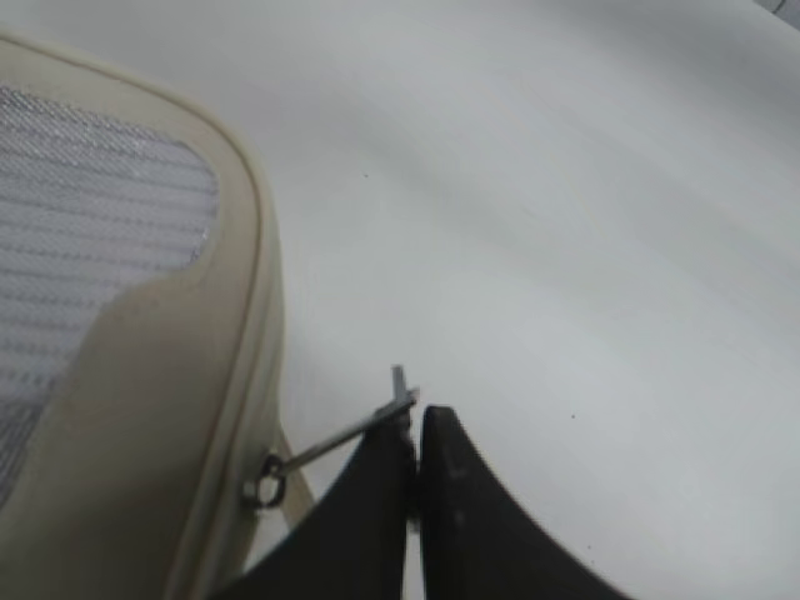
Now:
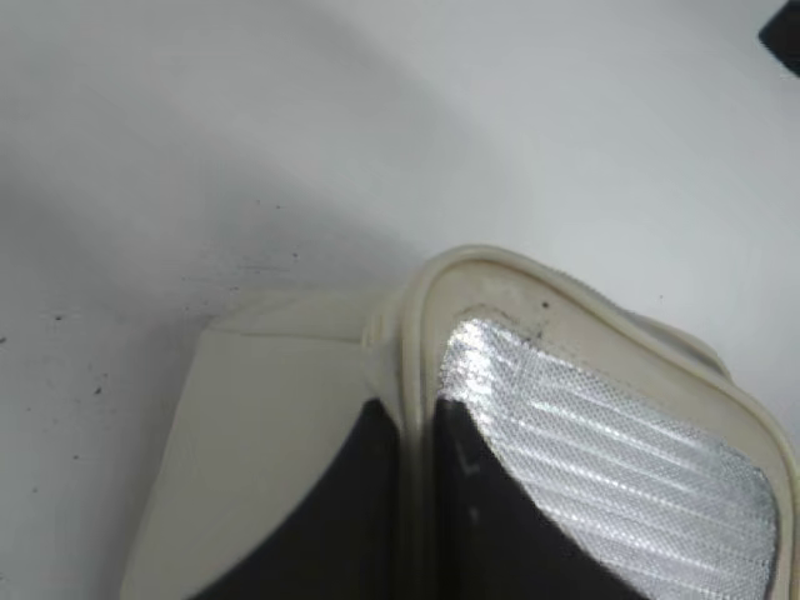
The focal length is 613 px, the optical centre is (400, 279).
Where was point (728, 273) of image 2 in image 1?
[662, 401]
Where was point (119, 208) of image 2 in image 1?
out of view
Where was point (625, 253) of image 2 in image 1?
[515, 355]
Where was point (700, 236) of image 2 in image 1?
[624, 355]
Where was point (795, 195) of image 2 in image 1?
[773, 331]
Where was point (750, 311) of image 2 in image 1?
[695, 453]
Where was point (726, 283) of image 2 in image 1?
[660, 413]
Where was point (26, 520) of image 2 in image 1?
out of view
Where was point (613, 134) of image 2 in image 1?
[518, 238]
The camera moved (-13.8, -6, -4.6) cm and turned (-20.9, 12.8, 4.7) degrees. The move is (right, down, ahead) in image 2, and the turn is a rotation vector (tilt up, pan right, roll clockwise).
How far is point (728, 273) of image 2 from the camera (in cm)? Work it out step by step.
Match in image 1: (662, 401)
Lens distortion: small
Corrected for the turn = (662, 401) rotated by (20.9, -12.8, -4.7) degrees = (510, 158)
Parallax in x = 510 - 728 = -218 px
Pixels from centre = 510 - 400 = 110 px
Depth = (focal length * move right - pixels from centre * move ahead) / parallax = (613 * (-13.8) - 110 * (-4.6)) / (-218) = (-8459.4 - (-506)) / (-218) = -7953.4 / (-218) = 36.5 cm
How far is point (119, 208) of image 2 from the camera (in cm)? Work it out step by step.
Match in image 1: out of view, so can't triangulate
Depth: about 24.7 cm
